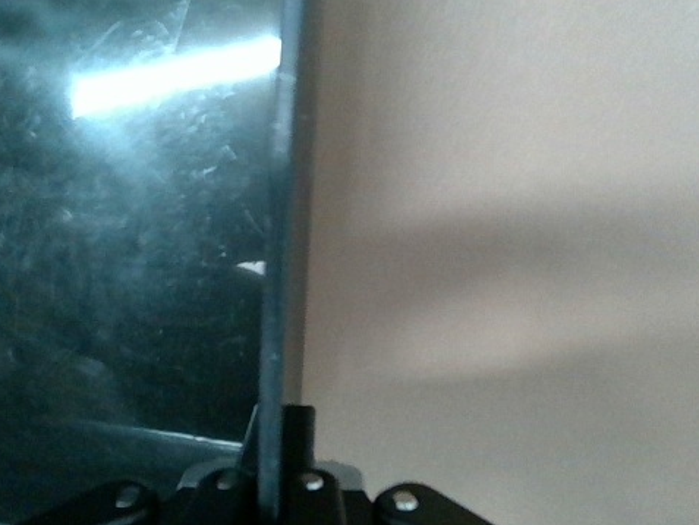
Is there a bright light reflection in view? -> Yes, a bright streak of light is reflected in view.
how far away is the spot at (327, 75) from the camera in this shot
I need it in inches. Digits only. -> 7.2
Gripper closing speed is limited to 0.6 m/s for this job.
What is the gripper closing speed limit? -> The gripper closing speed limit is 0.6 m/s.
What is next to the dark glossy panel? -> A plain beige surface is to the right of the dark glossy panel.
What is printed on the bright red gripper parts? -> The gripper parts at the bottom are black, not bright red, and no printing is visible on them.
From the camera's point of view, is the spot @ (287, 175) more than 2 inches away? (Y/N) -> Y
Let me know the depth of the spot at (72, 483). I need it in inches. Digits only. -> 8.4
